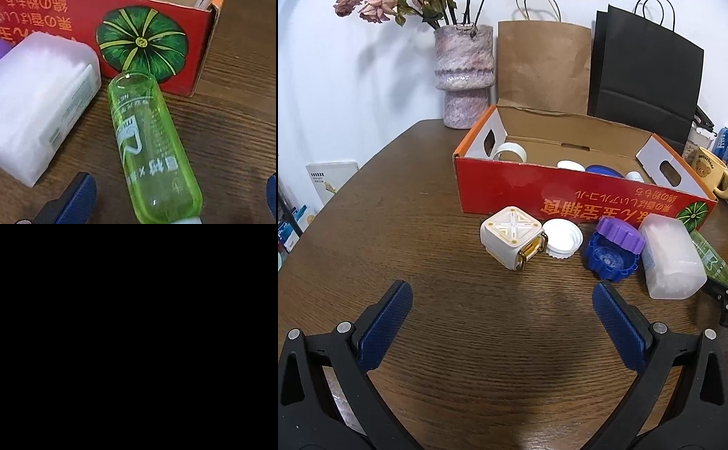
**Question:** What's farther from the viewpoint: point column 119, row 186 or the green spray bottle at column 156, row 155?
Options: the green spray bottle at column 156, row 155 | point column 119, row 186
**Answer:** point column 119, row 186

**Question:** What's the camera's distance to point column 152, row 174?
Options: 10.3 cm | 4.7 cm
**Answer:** 10.3 cm

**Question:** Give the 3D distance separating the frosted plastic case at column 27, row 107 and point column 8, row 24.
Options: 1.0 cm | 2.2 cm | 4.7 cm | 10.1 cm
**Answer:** 10.1 cm

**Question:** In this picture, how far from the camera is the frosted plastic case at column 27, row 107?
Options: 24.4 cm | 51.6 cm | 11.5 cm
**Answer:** 11.5 cm

